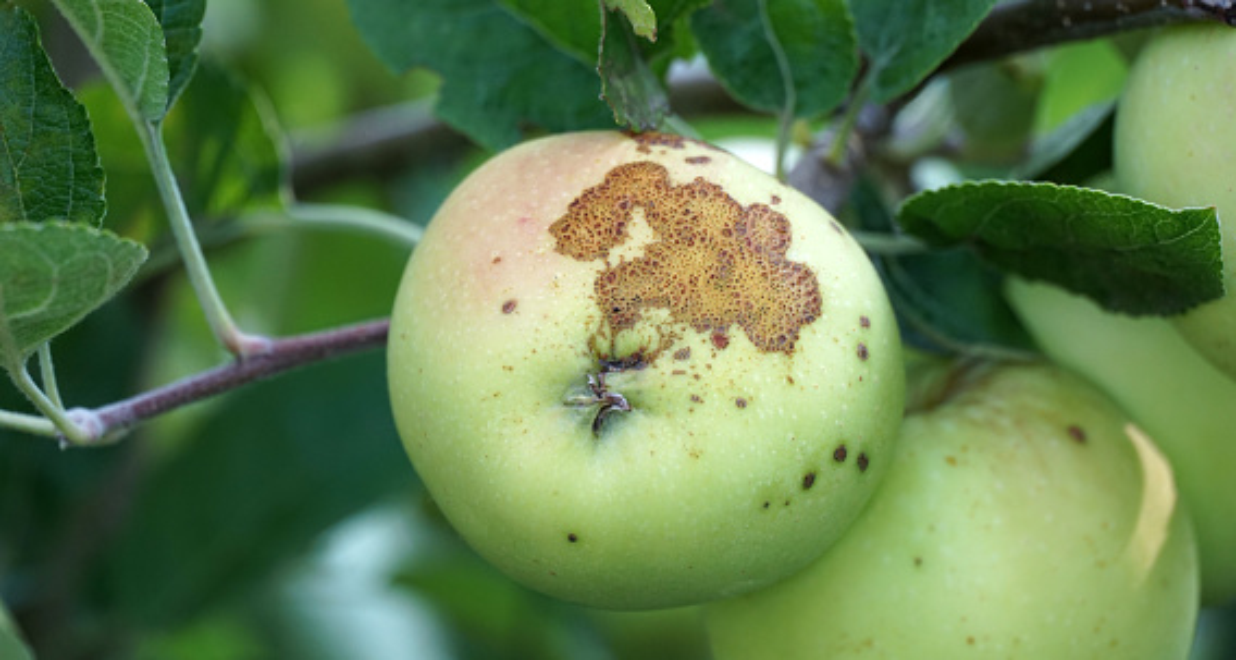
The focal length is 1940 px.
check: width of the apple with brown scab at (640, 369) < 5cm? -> no
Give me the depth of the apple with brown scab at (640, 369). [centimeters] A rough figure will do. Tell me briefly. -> Close to 26cm.
